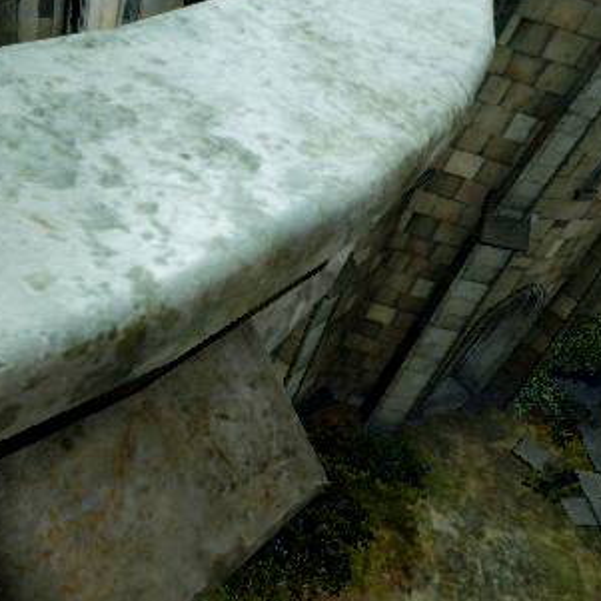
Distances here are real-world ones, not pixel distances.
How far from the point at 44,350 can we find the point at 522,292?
15.1 m

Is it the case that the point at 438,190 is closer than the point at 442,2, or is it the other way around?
the point at 442,2

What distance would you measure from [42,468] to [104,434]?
15cm

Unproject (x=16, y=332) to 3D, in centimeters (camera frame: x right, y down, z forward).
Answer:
(-39, 4, 82)

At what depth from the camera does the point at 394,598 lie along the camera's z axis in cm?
1252

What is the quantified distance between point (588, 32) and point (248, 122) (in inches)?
454

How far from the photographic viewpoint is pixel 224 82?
1639 millimetres

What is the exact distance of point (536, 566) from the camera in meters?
14.7

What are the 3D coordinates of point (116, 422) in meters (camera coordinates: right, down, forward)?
(-0.38, 0.25, 1.27)

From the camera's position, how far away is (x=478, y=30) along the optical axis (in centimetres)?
268

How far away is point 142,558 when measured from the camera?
1.24 metres

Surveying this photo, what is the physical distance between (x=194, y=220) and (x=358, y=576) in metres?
12.8

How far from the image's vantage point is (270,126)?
5.06ft

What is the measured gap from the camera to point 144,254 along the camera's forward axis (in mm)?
1043

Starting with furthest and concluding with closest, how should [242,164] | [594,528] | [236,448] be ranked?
[594,528], [236,448], [242,164]

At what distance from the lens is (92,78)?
4.70 feet

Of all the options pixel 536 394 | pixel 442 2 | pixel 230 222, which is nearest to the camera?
pixel 230 222

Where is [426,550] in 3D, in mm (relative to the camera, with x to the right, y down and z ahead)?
(2606, 5341, 13713)

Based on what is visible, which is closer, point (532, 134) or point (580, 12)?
point (580, 12)

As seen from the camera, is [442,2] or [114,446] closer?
[114,446]

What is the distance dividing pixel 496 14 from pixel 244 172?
34.2 ft

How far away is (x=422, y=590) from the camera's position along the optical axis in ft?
42.4

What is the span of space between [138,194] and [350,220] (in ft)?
1.62
